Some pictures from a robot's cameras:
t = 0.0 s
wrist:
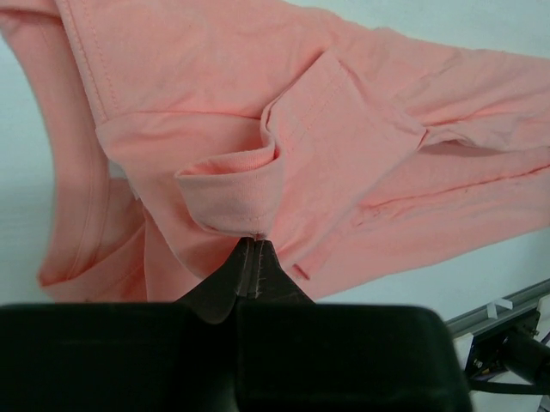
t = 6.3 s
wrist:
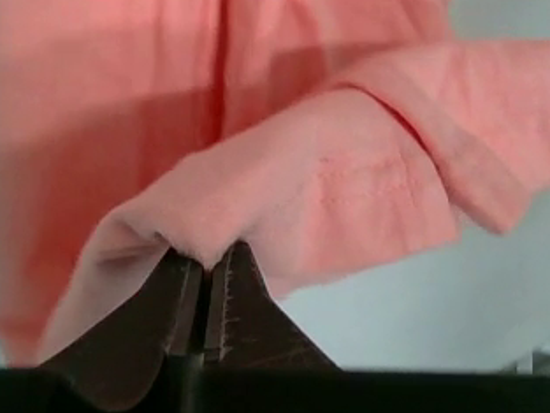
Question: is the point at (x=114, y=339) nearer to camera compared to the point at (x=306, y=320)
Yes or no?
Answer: Yes

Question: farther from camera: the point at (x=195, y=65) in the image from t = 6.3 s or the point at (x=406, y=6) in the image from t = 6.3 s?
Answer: The point at (x=406, y=6) in the image from t = 6.3 s

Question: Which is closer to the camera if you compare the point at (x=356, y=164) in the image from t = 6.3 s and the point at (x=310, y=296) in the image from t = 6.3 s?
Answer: The point at (x=356, y=164) in the image from t = 6.3 s

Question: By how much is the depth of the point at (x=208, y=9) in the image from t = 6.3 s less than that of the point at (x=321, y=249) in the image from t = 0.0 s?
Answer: 6.5 cm

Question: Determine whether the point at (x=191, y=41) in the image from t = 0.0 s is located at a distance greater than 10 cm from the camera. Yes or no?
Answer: Yes

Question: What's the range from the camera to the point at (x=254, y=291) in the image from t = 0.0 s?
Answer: 8.9 cm

